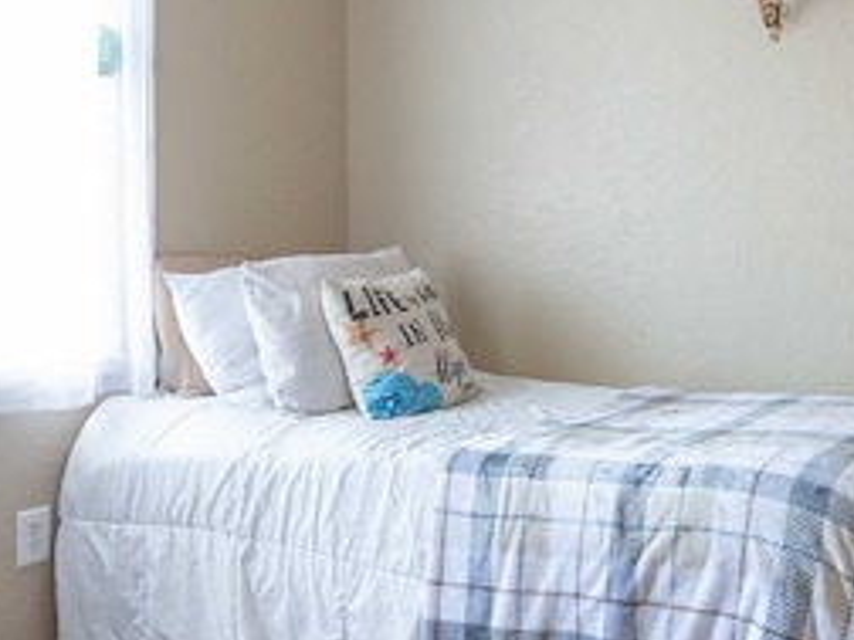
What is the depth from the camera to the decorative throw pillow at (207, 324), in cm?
251.6
